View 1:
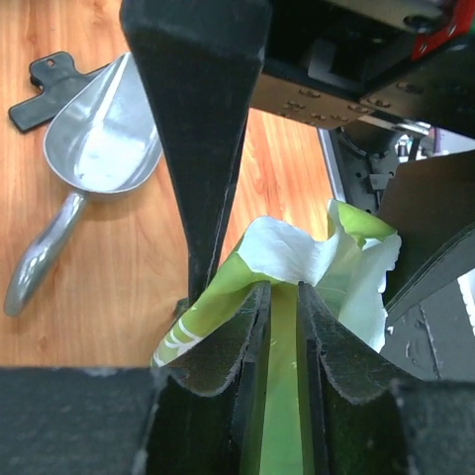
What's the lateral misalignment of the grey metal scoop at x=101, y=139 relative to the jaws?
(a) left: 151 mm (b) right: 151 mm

(a) left: 151 mm

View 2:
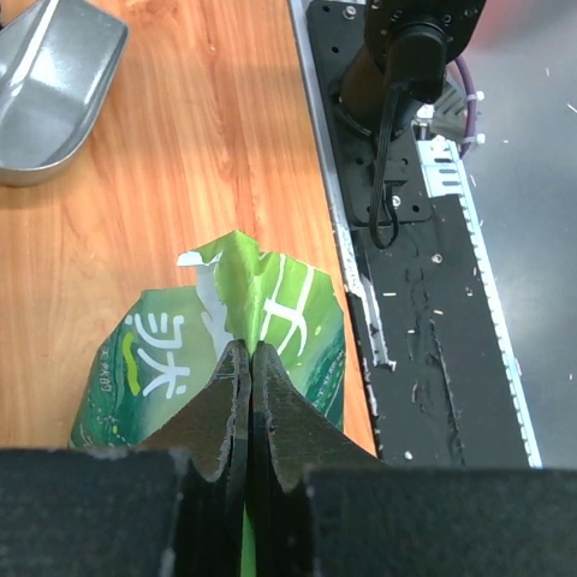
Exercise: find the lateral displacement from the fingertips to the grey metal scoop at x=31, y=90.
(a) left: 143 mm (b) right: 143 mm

(a) left: 143 mm

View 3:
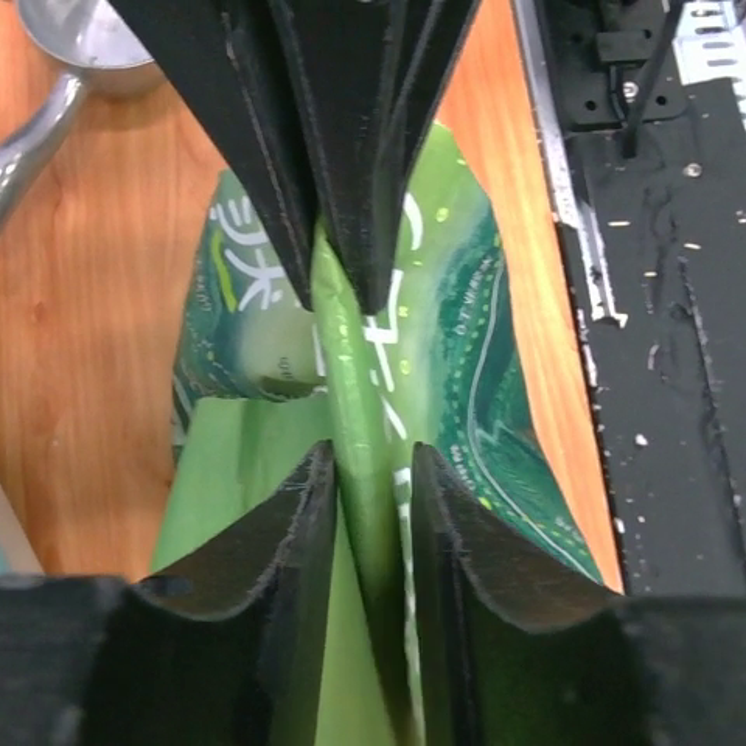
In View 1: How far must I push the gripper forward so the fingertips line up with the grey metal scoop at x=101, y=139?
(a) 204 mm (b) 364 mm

(a) 204 mm

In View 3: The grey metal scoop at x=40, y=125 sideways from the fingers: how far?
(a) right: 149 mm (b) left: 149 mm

(b) left: 149 mm

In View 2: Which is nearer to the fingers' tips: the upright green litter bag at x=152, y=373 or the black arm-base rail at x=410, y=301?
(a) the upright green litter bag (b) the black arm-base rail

(a) the upright green litter bag

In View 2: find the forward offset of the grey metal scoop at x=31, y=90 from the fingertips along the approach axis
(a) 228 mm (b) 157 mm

(a) 228 mm

